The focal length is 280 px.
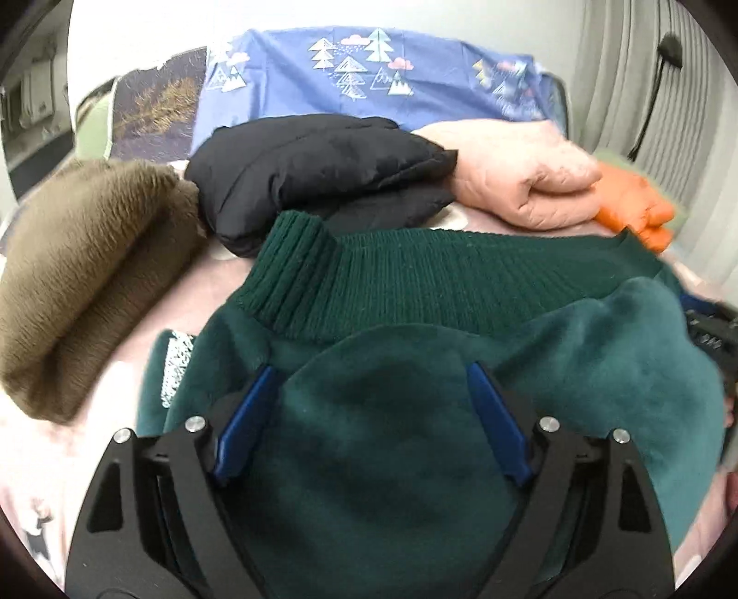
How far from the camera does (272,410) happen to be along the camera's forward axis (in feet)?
0.307

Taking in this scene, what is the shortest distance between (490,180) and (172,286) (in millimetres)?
319

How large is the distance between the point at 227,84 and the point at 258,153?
834 mm

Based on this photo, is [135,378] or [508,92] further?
[508,92]

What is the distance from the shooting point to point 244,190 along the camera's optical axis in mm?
166

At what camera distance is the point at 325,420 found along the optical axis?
9.2 centimetres

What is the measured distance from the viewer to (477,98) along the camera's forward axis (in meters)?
0.799

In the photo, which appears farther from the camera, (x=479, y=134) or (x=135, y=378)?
(x=479, y=134)

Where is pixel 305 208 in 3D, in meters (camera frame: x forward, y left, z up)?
(0.195, 0.045, 0.062)

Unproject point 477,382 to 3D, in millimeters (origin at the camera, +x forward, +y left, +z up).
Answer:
(95, -41, -33)

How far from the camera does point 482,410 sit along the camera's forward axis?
0.088m

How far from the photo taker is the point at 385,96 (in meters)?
0.771

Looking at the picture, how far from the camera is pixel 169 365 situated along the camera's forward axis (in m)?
0.105

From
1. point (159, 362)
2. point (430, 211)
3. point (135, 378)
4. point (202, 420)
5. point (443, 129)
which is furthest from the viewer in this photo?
point (443, 129)

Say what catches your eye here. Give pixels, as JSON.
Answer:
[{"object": "dark green ribbed knit band", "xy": [415, 281]}]

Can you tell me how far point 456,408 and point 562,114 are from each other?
1398 millimetres

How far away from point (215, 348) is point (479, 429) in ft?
0.360

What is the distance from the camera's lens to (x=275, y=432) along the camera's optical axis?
87mm
